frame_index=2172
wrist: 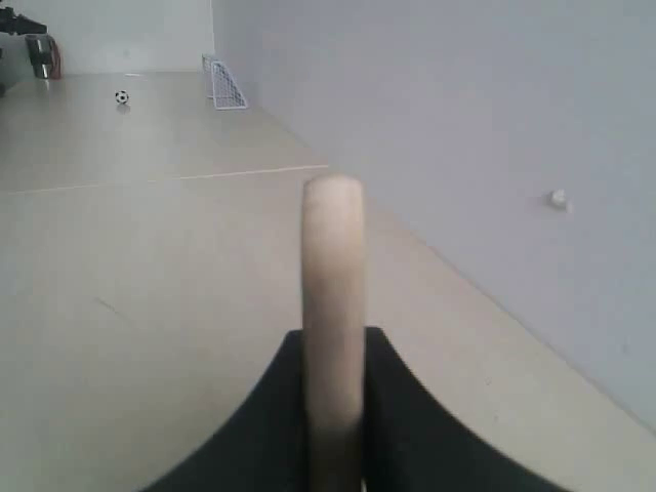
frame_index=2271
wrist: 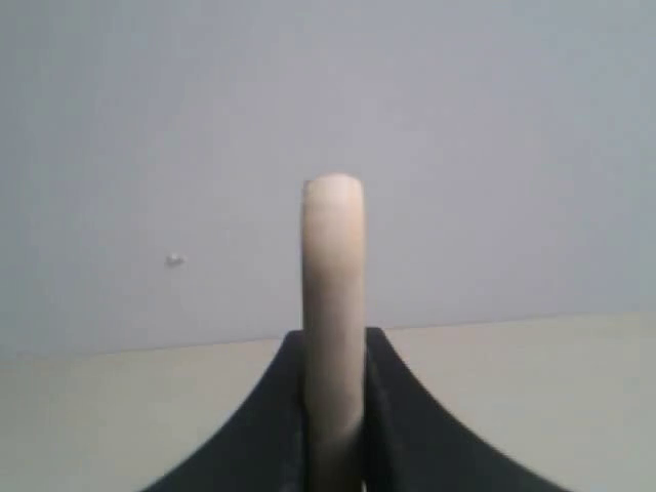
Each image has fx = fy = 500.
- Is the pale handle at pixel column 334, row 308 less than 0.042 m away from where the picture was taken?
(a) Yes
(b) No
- b
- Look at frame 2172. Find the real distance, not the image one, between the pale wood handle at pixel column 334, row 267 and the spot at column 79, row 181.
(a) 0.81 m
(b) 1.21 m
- a
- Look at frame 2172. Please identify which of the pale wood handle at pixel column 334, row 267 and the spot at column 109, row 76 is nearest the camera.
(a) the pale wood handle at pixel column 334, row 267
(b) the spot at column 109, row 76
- a
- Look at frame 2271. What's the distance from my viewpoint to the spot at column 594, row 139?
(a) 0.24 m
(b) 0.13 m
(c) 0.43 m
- c
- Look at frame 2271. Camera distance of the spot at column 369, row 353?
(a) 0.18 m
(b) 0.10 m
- b
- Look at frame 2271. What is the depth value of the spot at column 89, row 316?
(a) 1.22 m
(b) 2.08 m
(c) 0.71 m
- c
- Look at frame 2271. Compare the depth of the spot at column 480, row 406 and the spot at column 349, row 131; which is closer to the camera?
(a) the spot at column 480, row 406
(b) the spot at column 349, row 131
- a
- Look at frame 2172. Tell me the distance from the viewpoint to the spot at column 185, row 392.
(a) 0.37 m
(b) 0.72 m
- a
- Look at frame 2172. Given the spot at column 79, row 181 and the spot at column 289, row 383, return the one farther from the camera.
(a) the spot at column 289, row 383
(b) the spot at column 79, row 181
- b
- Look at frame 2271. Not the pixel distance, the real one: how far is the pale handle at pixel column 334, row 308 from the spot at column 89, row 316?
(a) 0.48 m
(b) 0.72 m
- b
